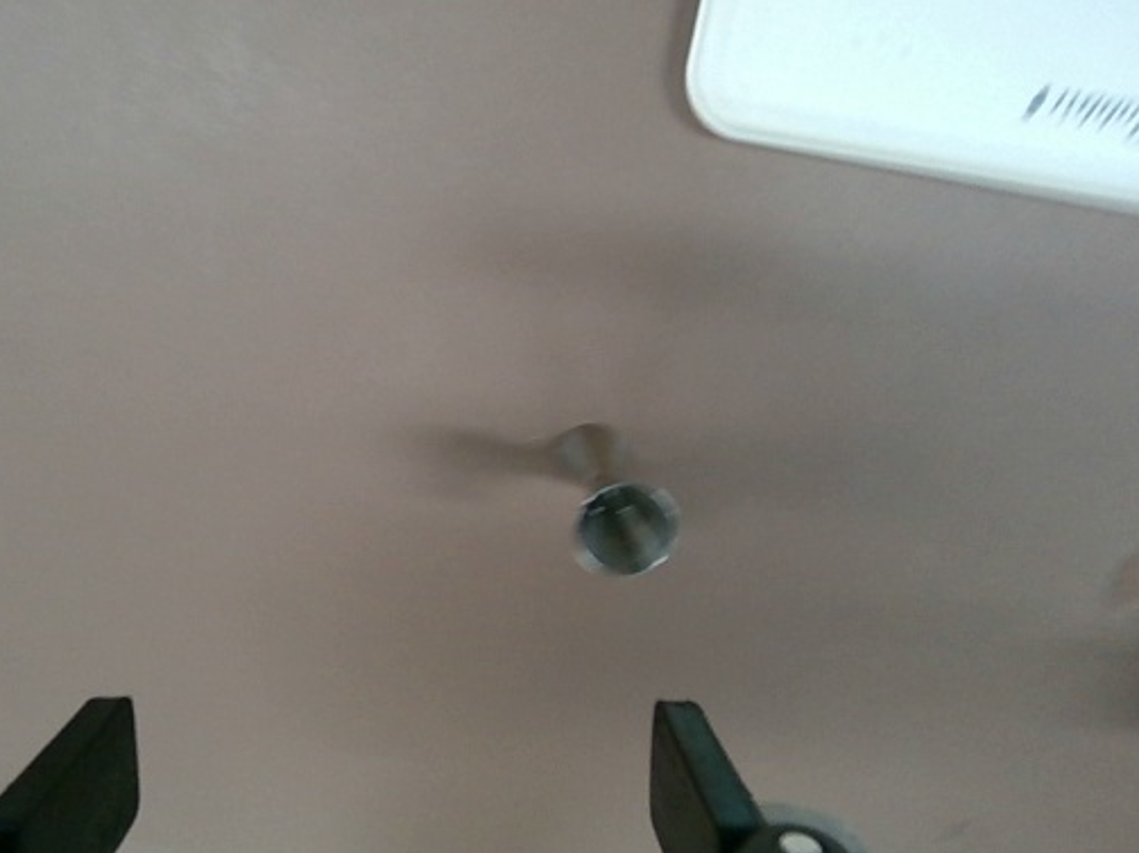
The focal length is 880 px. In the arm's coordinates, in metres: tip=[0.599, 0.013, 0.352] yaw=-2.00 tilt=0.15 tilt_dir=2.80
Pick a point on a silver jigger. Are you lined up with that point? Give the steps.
Silver jigger: at (626, 519)
Going straight down, the gripper lands at: (422, 383)
Gap right in the image ≈ 0.098 m
Gap up in the image ≈ -0.048 m
Image right, in the arm's axes = (cos(yaw), sin(yaw)) = (cos(-2.00), sin(-2.00)) = (-0.416, -0.909)
Image up, in the arm's axes = (-sin(yaw), cos(yaw)) = (0.909, -0.416)
Move = gap right × image right + gap up × image up = 0.098 × (-0.416, -0.909) + (-0.048) × (0.909, -0.416) = (-0.084, -0.069) m
Target = tip + move = (0.599, 0.013) + (-0.084, -0.069) = (0.515, -0.056) m
Length of the move = √((-0.084)² + (-0.069)²) = 0.109 m
Lined up (within 0.02 m)? 0.109 ≥ 0.02, so no
